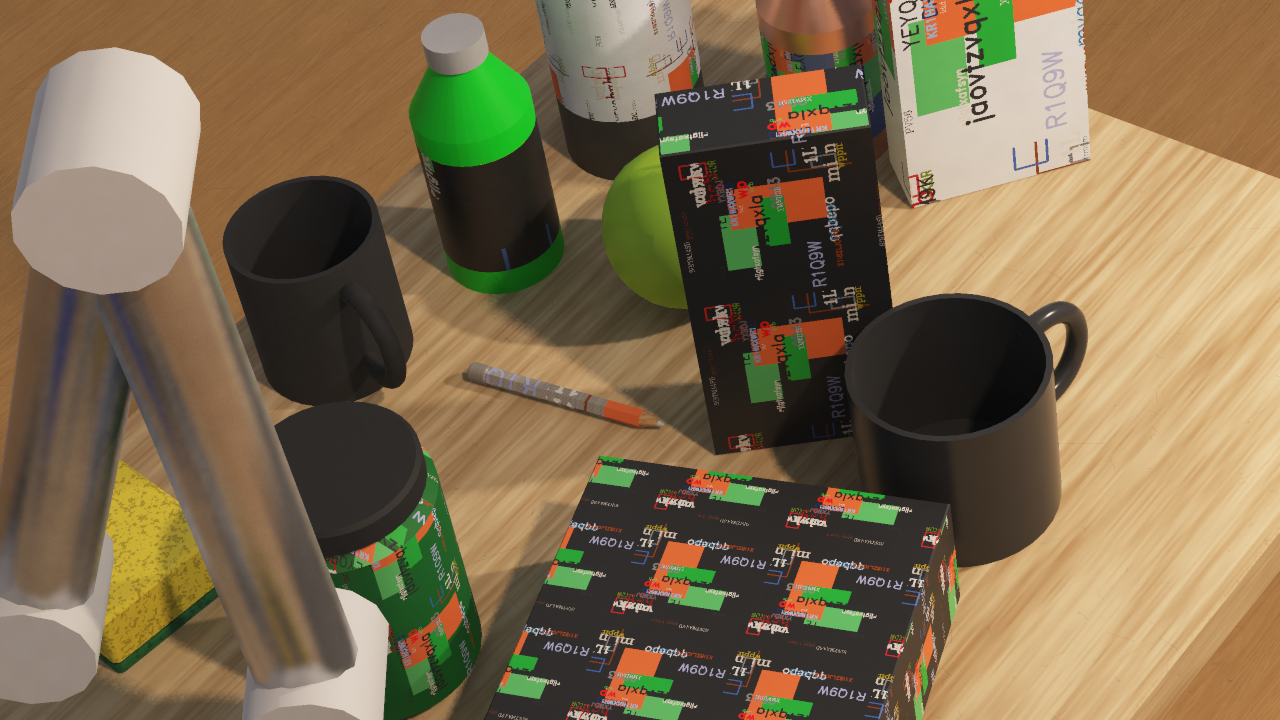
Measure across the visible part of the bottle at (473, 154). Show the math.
True span ≈ 5.8 cm
Edge pixels: (422, 167), (540, 138)
Apparent span = sqrt((540 - 422)^2 + (167 - 138)^2) = 122 px
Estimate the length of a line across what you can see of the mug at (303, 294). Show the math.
True span ≈ 7.4 cm
Edge pixels: (244, 312), (394, 269)
Apparent span = sqrt((394 - 244)^2 + (312 - 269)^2) = 156 px
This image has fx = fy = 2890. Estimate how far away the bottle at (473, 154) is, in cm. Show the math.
Depth = focal length * true span / apparent span = 2890 * 5.8 / 122 = 137.4 cm
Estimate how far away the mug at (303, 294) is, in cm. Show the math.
Depth = focal length * true span / apparent span = 2890 * 7.4 / 156 = 137.1 cm
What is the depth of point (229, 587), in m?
1.056
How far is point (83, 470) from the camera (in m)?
1.045
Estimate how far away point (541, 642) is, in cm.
119.1
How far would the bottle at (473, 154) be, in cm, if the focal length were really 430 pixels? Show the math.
Depth = focal length * true span / apparent span = 430 * 5.8 / 122 = 20.4 cm
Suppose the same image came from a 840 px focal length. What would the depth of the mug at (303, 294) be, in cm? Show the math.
Depth = focal length * true span / apparent span = 840 * 7.4 / 156 = 39.8 cm
